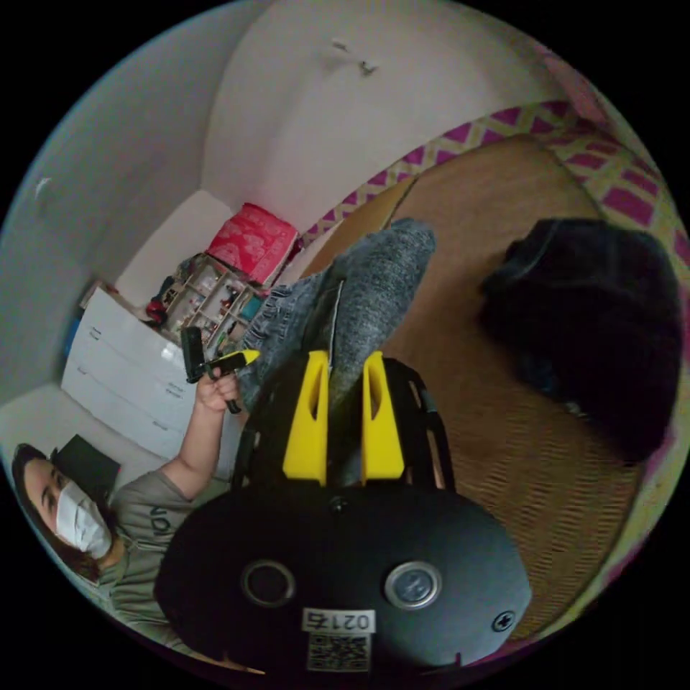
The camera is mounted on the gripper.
**What's the range from the camera to the spot at x=426, y=346? Roughly is fine.**
0.4 m.

**Can you tell how far the red patterned cushion near x=251, y=241 is from the camera? Roughly is fine.**
Maybe 2.2 m.

**Tell me how much more distant the spot at x=236, y=259 is than the spot at x=474, y=236. Roughly is fine.**
Depth difference is 1.7 m.

**How far away from the viewer does the spot at x=293, y=203 sit? Roughly is fine.**
The spot at x=293, y=203 sits about 1.9 m away.

**Seen from the camera, which is farther off, the spot at x=454, y=236 or the spot at x=250, y=283?**
The spot at x=250, y=283 sits farther back.

**Give me the direct distance from the red patterned cushion near x=251, y=241 to the spot at x=293, y=203. Roughly is fine.**
About 0.7 m.

**Estimate depth: the spot at x=443, y=321. Roughly is fine.**
Roughly 0.4 m.

